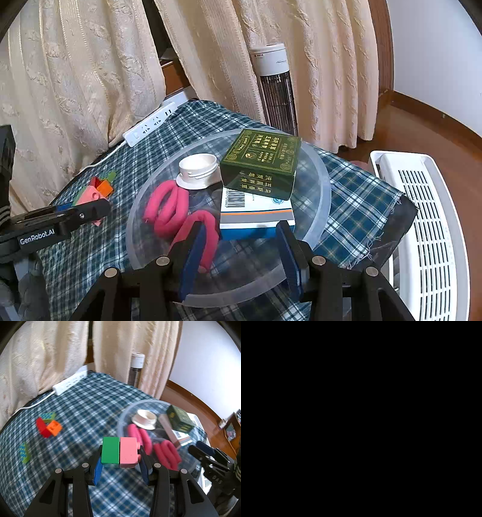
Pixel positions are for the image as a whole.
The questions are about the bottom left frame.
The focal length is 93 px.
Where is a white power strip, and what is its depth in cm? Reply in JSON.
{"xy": [69, 383], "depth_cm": 33.6}
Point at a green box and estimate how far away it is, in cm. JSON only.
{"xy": [180, 419], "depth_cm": 18.1}
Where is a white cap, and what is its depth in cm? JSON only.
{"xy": [145, 419], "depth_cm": 20.8}
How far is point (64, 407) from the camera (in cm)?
26.7
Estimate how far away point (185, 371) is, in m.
1.630
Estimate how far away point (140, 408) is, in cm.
26.2
